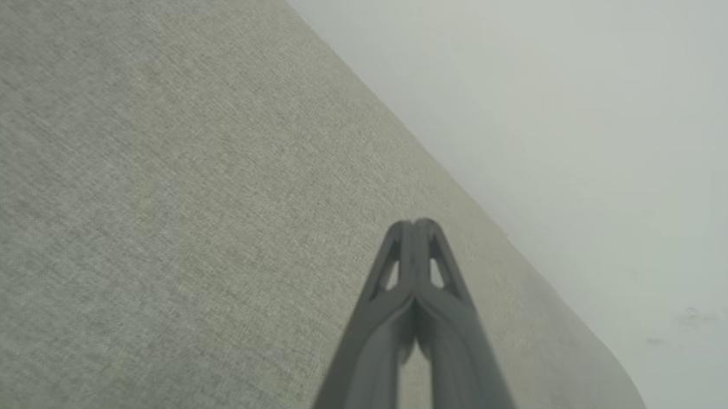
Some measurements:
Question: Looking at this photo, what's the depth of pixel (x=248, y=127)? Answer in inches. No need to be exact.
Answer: 10 in.

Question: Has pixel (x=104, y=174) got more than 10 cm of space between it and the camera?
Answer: Yes.

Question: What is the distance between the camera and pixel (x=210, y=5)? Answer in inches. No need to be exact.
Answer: 11 in.

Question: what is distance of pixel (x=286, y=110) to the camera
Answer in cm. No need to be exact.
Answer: 28 cm.

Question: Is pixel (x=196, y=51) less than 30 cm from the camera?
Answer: Yes.

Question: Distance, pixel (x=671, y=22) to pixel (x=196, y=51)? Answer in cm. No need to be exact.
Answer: 55 cm.

